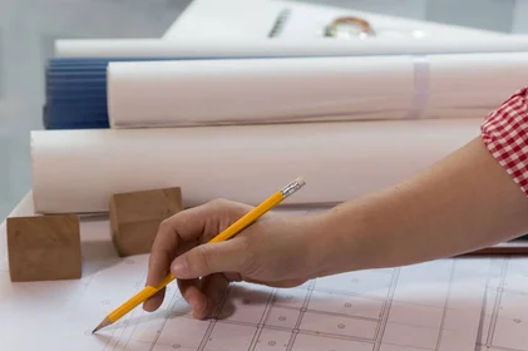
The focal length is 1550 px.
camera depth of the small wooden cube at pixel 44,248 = 118.6 cm
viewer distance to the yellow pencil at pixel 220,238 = 115.6 cm
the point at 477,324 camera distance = 115.9 cm
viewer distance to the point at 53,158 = 126.8 cm
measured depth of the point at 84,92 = 132.1 cm
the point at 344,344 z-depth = 113.2 cm
